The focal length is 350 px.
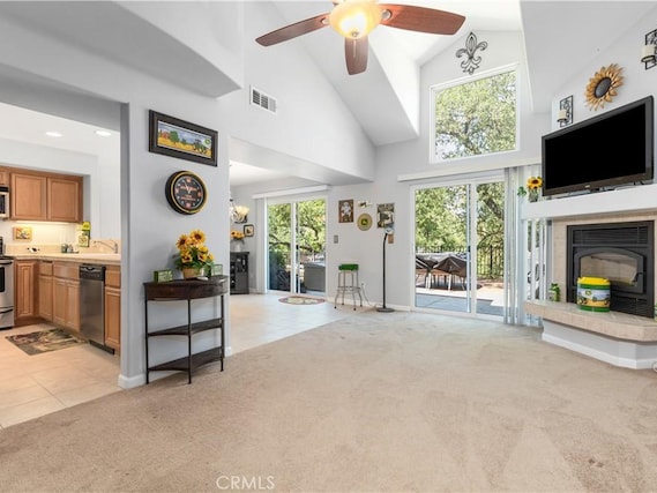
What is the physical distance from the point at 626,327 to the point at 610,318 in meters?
0.22

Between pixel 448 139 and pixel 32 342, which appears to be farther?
pixel 448 139

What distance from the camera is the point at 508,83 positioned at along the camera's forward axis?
5007 mm

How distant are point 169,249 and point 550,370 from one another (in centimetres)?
340

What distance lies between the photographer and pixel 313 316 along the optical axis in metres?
5.23

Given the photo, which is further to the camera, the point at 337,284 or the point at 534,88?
the point at 337,284

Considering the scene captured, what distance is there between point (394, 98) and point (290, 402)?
4208 mm

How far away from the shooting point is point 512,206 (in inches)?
189

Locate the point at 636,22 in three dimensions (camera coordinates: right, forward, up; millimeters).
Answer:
(2923, 3433, 2130)

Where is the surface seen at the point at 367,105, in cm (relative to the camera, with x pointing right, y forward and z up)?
(57, 519, 209)

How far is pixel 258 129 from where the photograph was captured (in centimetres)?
371

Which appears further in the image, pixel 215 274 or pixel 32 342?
pixel 32 342

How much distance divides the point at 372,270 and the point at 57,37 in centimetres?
500

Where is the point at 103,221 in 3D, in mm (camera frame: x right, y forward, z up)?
(-3557, 5336, 402)

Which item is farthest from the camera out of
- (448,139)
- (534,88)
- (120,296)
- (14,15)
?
(448,139)

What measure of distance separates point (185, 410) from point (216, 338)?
3.49 feet

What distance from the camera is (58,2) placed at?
1869 millimetres

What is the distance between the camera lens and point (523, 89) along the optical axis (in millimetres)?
4808

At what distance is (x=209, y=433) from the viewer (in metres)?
1.95

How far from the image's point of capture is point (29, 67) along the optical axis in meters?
2.05

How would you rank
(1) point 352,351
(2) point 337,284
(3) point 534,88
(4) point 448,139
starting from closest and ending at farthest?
(1) point 352,351 < (3) point 534,88 < (4) point 448,139 < (2) point 337,284

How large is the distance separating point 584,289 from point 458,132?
287 cm

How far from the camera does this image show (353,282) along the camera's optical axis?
6.35m
